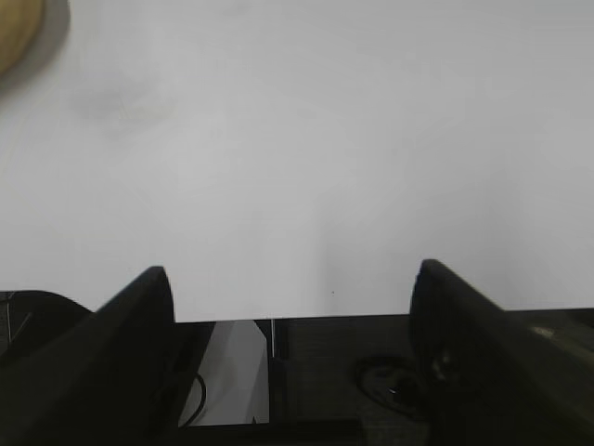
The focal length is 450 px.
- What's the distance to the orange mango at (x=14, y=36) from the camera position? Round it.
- roughly 24 centimeters
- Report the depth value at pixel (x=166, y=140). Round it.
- roughly 28 centimeters
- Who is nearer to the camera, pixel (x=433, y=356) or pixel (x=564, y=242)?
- pixel (x=433, y=356)
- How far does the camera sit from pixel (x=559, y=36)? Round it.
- roughly 27 centimeters
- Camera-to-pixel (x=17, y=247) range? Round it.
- roughly 29 centimeters
